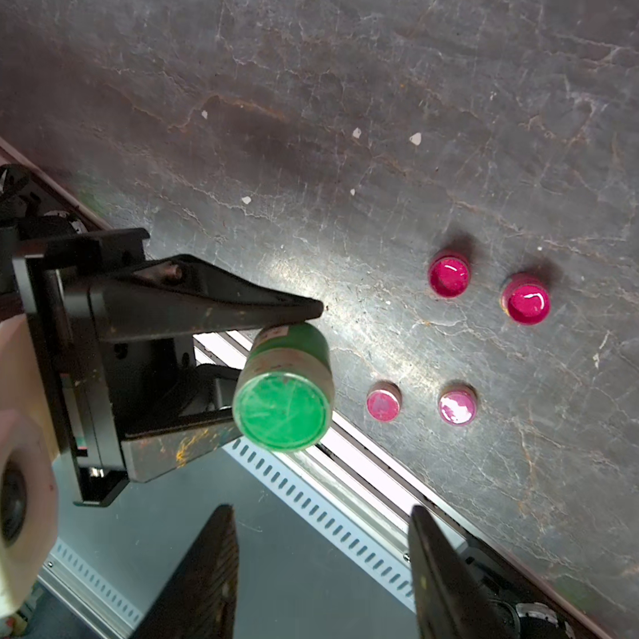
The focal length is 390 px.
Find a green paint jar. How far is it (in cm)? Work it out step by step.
Position in the image: (284, 397)
Edge pixels: (234, 395), (333, 382)
Apparent span = √((333 - 234)² + (395 - 382)²) = 100 px
Physical span ≈ 3.3 cm
Depth = focal length · physical span / apparent span = 390 · 3.3 / 100 = 12.9 cm
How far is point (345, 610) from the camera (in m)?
0.456
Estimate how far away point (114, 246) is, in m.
0.157
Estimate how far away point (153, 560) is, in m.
0.539
